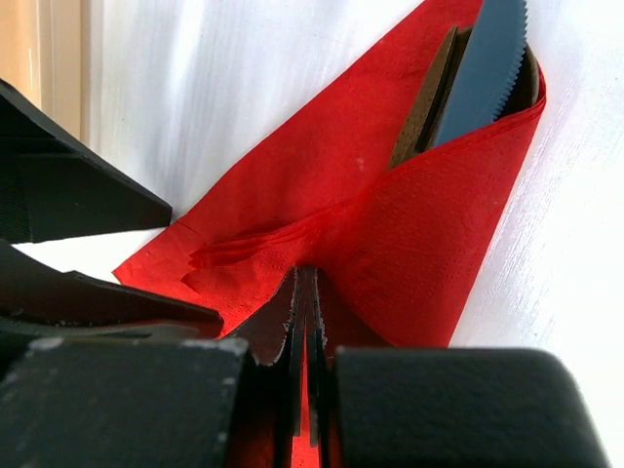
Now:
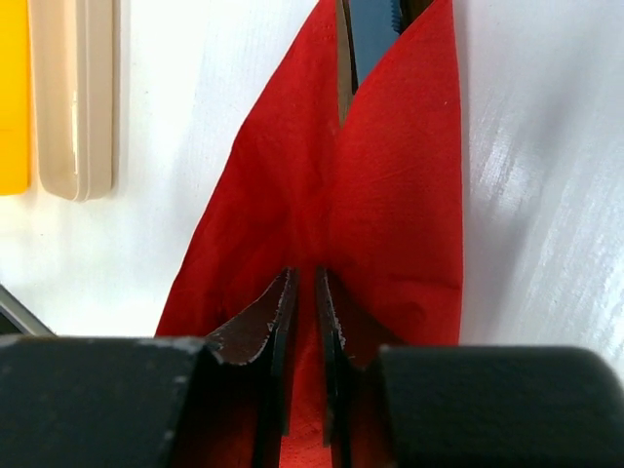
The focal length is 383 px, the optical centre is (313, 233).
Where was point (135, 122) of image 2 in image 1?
[109, 149]
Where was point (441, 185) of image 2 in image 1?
[455, 278]
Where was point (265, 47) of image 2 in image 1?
[268, 97]
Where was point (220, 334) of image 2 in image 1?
on the gripper
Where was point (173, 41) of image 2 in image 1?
[157, 69]
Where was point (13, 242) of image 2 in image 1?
out of view
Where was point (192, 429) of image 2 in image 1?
on the gripper
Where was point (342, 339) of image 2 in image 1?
on the gripper
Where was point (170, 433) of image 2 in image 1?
on the gripper
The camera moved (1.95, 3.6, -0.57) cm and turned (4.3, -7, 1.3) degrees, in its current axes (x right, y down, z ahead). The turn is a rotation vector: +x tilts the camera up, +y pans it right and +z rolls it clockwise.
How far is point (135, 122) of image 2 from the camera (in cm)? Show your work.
In image 1: (109, 149)
Lens distortion: small
Corrected for the turn = (109, 149) rotated by (-4.3, 7, -1.3) degrees = (166, 186)
Parallax in y = 186 - 122 = 64 px
Pixels from centre = 186 - 233 = -47 px
Depth = (focal length * move down - pixels from centre * move ahead) / parallax = (383 * 3.6 - (-47) * (-0.57)) / 64 = (1378.8 - 26.79) / 64 = 1352.01 / 64 = 21.1 cm
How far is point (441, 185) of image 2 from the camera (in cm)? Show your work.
In image 1: (455, 278)
Lens distortion: small
Corrected for the turn = (455, 278) rotated by (-4.3, 7, -1.3) degrees = (515, 307)
Parallax in y = 307 - 185 = 122 px
Pixels from centre = 307 - 233 = 74 px
Depth = (focal length * move down - pixels from centre * move ahead) / parallax = (383 * 3.6 - 74 * (-0.57)) / 122 = (1378.8 - (-42.18)) / 122 = 1420.98 / 122 = 11.6 cm
